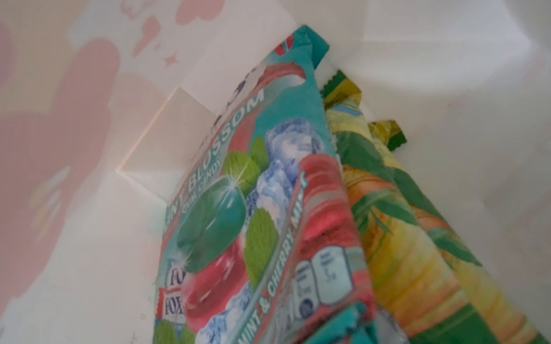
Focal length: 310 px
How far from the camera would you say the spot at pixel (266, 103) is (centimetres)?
about 13.0cm
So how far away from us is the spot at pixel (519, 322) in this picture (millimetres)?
about 104mm
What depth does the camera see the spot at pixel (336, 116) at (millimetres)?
about 147mm
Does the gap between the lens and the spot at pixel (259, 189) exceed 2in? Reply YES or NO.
YES
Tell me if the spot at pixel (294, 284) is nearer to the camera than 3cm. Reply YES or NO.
NO
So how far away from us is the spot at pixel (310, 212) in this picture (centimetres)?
about 9.0cm
